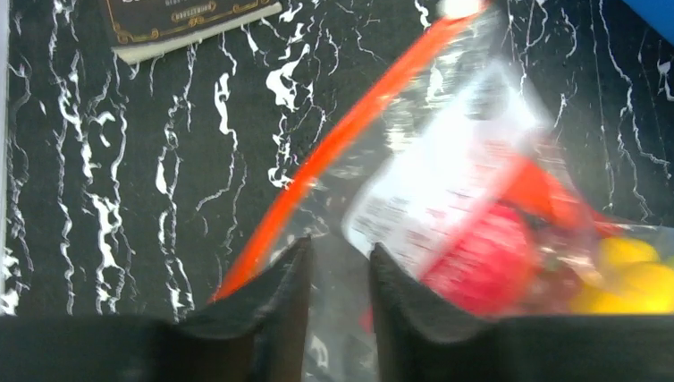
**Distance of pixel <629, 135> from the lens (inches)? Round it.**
Approximately 11 in.

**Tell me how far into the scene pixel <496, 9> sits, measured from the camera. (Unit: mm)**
Approximately 310 mm.

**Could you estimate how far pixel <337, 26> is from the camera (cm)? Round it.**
Approximately 32 cm.

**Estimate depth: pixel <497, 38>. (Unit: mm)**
Approximately 307 mm.

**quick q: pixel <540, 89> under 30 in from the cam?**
Yes.

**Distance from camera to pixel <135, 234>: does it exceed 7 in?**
Yes.

